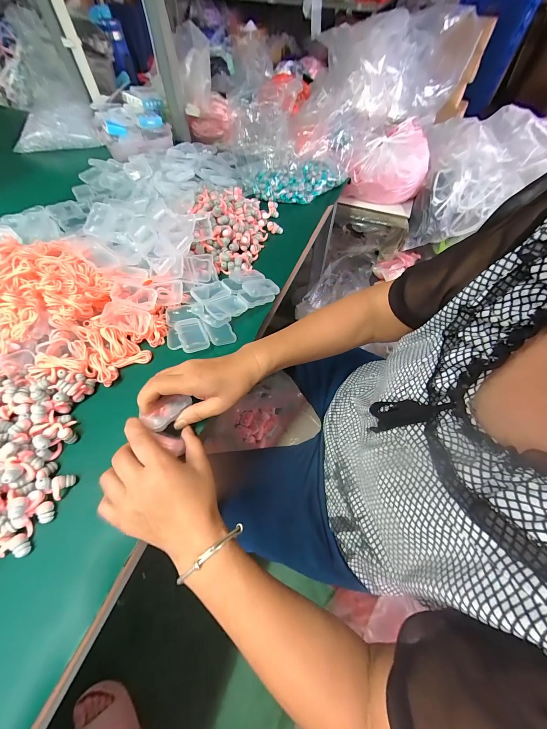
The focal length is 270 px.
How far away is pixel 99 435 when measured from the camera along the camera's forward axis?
320mm

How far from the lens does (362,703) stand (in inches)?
7.66

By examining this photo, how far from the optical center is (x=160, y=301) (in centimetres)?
40.7

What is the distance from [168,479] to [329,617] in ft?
0.624

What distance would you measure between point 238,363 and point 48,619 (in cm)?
27.9

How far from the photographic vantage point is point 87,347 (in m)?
0.361

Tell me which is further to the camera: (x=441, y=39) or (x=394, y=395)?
(x=441, y=39)

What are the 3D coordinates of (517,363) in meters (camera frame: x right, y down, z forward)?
(0.166, 0.000, 0.185)

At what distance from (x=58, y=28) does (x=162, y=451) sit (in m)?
1.092

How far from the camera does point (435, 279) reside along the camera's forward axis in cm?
28.1

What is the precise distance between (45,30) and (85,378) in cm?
105.4

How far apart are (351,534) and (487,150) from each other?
0.941 metres

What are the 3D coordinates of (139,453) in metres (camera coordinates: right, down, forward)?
(-0.125, 0.083, 0.252)

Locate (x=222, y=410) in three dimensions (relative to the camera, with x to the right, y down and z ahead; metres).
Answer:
(-0.058, 0.051, 0.305)

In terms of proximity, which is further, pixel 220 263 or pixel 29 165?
pixel 29 165

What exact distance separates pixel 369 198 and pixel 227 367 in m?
0.672

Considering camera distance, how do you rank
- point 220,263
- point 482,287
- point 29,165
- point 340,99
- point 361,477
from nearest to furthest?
point 482,287, point 361,477, point 220,263, point 340,99, point 29,165

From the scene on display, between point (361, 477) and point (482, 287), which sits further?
point (361, 477)

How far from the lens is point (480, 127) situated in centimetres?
66.2

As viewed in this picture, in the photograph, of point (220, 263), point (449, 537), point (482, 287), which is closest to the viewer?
point (449, 537)

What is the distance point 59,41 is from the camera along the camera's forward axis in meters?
0.702

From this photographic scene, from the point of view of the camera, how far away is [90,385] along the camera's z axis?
338 millimetres

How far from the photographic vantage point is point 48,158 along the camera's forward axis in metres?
0.726
